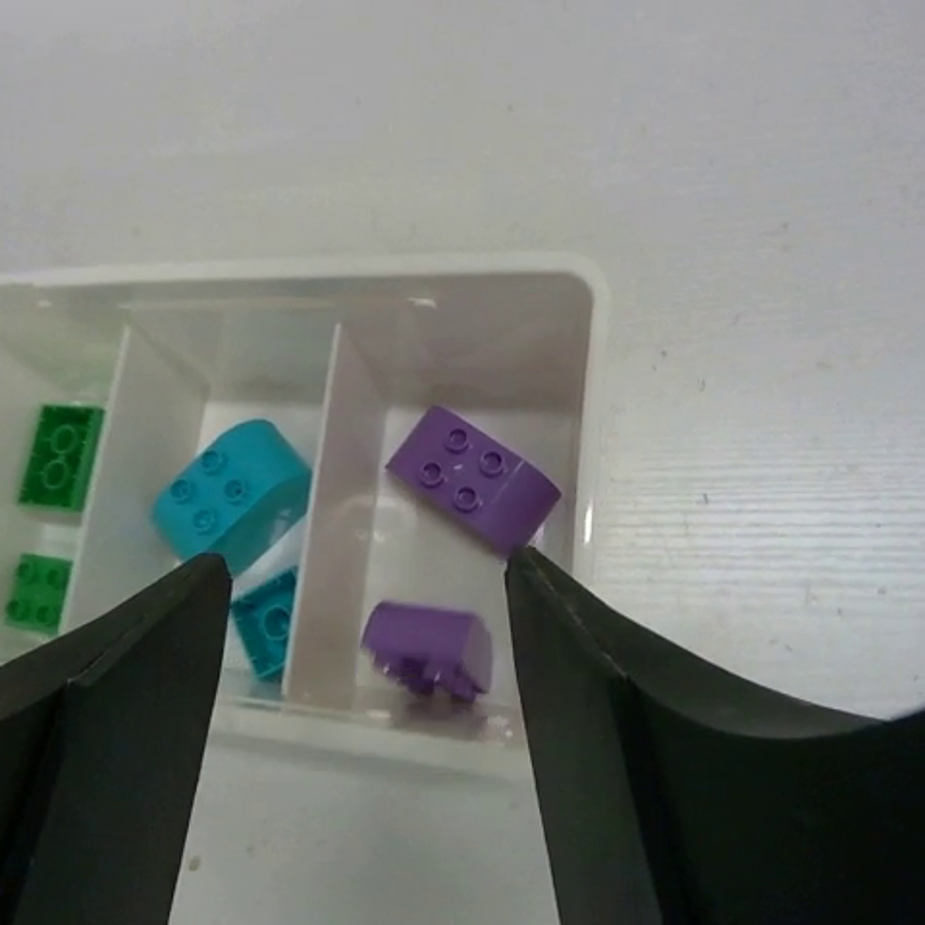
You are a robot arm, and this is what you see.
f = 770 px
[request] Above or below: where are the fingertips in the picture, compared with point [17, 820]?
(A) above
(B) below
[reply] A
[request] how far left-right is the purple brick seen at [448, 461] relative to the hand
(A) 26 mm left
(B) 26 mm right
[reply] B
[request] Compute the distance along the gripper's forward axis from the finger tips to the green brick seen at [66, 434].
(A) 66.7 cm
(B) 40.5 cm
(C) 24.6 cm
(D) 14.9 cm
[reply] D
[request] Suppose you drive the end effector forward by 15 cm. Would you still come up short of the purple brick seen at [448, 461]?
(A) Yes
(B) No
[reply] B
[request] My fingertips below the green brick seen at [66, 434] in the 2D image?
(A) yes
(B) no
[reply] A
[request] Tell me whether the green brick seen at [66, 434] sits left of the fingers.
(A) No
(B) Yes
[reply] B
